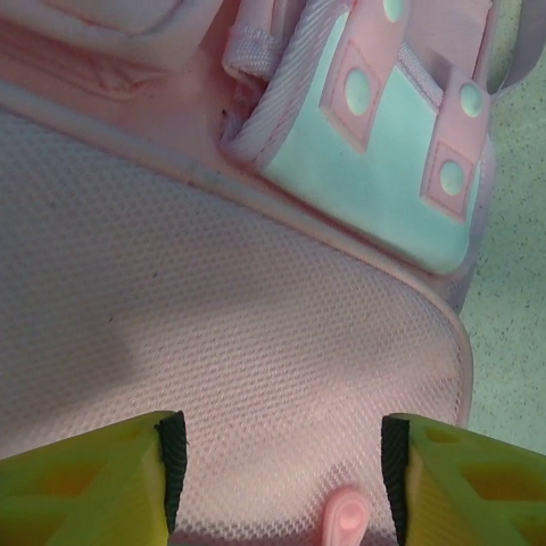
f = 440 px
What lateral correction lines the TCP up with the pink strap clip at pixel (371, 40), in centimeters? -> 2.6cm right
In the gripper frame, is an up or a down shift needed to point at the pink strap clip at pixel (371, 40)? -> up
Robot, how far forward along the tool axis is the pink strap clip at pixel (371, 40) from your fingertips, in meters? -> 0.084m
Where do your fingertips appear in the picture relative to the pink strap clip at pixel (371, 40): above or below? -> below
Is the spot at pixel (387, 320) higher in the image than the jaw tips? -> yes
